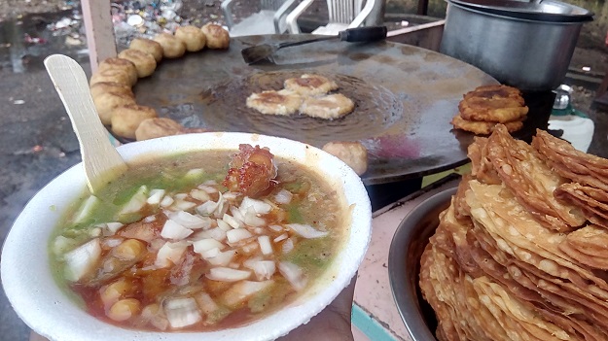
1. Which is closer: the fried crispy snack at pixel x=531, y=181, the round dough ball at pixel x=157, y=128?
fried crispy snack
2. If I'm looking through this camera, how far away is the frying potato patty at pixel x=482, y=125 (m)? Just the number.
0.761
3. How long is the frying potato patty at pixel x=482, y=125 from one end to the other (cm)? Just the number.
7.8
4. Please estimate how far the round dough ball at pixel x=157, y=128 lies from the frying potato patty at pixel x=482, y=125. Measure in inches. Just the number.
14.0
